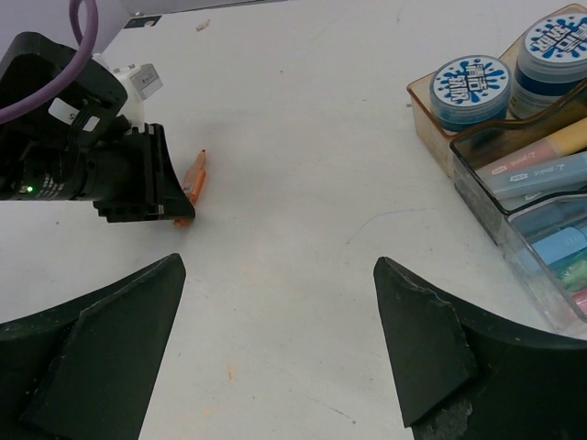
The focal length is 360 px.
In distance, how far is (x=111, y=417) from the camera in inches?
3.66

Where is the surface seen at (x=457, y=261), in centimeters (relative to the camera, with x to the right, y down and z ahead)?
(14.2, 3.2, 31.0)

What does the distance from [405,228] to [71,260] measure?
443 millimetres

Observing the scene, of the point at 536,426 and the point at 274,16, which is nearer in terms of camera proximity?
the point at 536,426

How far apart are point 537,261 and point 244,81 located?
18.12 inches

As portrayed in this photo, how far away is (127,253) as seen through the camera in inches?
18.06

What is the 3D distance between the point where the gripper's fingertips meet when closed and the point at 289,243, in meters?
0.23

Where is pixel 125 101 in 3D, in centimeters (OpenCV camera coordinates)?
(-13.9, -10.2, 29.4)

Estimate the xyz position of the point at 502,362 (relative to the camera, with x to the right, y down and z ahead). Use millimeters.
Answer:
(36, 24, 61)

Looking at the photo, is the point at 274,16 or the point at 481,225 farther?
the point at 274,16

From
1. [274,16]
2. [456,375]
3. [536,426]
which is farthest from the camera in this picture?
[274,16]

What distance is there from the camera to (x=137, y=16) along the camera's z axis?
2.674 ft

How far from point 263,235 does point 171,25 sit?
22.69 inches

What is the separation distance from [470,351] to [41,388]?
0.274 ft

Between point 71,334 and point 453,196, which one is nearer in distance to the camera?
point 71,334

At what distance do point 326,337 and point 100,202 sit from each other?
0.26m

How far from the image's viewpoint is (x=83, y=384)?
8.0 cm

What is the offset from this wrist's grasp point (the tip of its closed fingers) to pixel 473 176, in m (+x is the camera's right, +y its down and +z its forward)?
(0.144, -0.054, 0.124)

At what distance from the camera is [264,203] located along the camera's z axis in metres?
0.42

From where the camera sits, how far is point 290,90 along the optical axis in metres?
0.50

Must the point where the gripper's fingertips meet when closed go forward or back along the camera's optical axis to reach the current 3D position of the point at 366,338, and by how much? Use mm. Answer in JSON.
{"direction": "forward", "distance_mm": 157}

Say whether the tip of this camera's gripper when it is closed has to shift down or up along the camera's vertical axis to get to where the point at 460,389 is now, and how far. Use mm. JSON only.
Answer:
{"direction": "down", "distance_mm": 18}

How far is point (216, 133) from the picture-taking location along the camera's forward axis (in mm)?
508

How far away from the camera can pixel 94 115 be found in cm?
27.6

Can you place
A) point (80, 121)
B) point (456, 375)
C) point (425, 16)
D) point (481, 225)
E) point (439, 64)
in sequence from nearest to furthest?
point (456, 375)
point (80, 121)
point (481, 225)
point (439, 64)
point (425, 16)

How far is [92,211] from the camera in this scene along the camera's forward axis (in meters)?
0.53

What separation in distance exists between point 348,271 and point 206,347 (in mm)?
160
